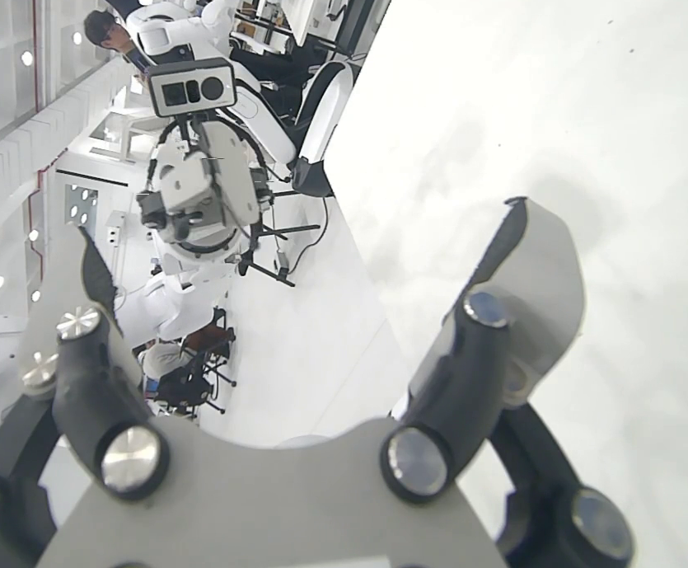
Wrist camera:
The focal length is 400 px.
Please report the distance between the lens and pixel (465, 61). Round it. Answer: Looking through the camera, pixel (465, 61) is about 33 centimetres away.
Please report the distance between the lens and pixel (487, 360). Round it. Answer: Looking through the camera, pixel (487, 360) is about 8 centimetres away.
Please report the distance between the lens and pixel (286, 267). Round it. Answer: Looking through the camera, pixel (286, 267) is about 300 centimetres away.
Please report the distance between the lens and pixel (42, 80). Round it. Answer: Looking through the camera, pixel (42, 80) is about 406 centimetres away.
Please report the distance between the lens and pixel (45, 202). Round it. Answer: Looking through the camera, pixel (45, 202) is about 485 centimetres away.
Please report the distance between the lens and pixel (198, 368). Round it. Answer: Looking through the camera, pixel (198, 368) is about 403 centimetres away.
